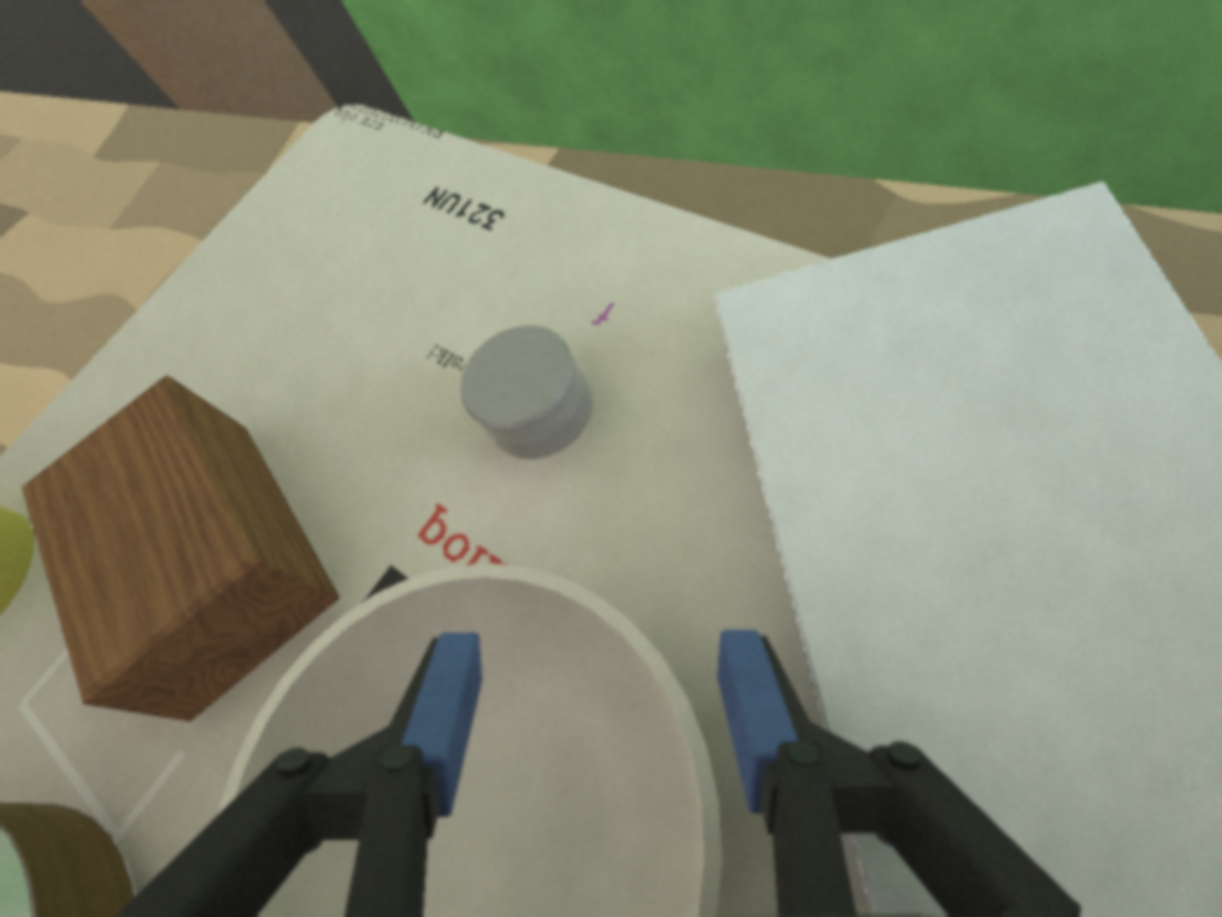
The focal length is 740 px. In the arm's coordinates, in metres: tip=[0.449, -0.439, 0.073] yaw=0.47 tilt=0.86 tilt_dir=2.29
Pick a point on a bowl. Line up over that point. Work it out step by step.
Bowl: pixel (539, 753)
Spot straight below the gripper: (618, 668)
Offset right in the image ≈ -0.022 m
Offset up in the image ≈ -0.015 m
Image right, in the arm's axes = (cos(yaw), sin(yaw)) = (cos(0.47), sin(0.47)) = (0.892, 0.453)
Image up, in the arm's axes = (-sin(yaw), cos(yaw)) = (-0.453, 0.892)
Move = offset right × image right + offset up × image up = -0.022 × (0.892, 0.453) + (-0.015) × (-0.453, 0.892) = (-0.013, -0.023) m
New position = tip + move = (0.449, -0.439) + (-0.013, -0.023) = (0.436, -0.462) m
Distance to move = √((-0.013)² + (-0.023)²) = 0.026 m
Already lined up (within 0.02 m)? 0.026 ≥ 0.02, so no
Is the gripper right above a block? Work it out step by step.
Block: pixel (170, 556)
Spot straight below the gripper: (618, 668)
Offset right in the image ≈ -0.106 m
Offset up in the image ≈ 0.029 m
Image right, in the arm's axes = (cos(yaw), sin(yaw)) = (cos(0.47), sin(0.47)) = (0.892, 0.453)
Image up, in the arm's axes = (-sin(yaw), cos(yaw)) = (-0.453, 0.892)
Move = offset right × image right + offset up × image up = -0.106 × (0.892, 0.453) + 0.029 × (-0.453, 0.892) = (-0.108, -0.022) m
New position = tip + move = (0.449, -0.439) + (-0.108, -0.022) = (0.341, -0.461) m
Distance to move = √((-0.108)² + (-0.022)²) = 0.110 m
Lined up (within 0.02 m)? 0.110 ≥ 0.02, so no
